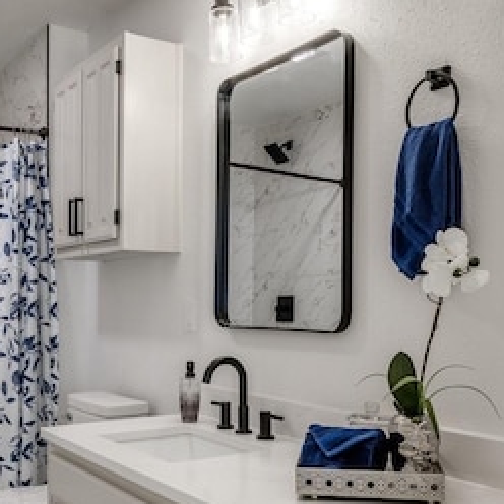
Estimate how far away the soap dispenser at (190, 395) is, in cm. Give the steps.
Edges: (190, 360), (190, 423)
Physical span: about 20.9 cm
Span in pixels = 423 - 360 = 63 px
Focal length: about 710 px
Distance from the camera = focal length * physical span / span in pixels = 710 * 20.9 / 63 = 235.5 cm
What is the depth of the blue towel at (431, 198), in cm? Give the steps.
Edges: (415, 126), (414, 280)
Physical span: about 35.2 cm
Span in pixels = sqrt((415 - 414)^2 + (280 - 126)^2) = 154 px
Distance from the camera = focal length * physical span / span in pixels = 710 * 35.2 / 154 = 162.3 cm
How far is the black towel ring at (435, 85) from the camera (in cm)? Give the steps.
Edges: (451, 65), (405, 127)
Physical span: about 17.8 cm
Span in pixels = sqrt((451 - 405)^2 + (127 - 65)^2) = 77 px
Distance from the camera = focal length * physical span / span in pixels = 710 * 17.8 / 77 = 164.1 cm
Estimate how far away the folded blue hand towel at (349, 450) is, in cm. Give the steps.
Edges: (301, 446), (389, 450)
Physical span: about 18.3 cm
Span in pixels = sqrt((389 - 301)^2 + (450 - 446)^2) = 88 px
Distance from the camera = focal length * physical span / span in pixels = 710 * 18.3 / 88 = 147.6 cm
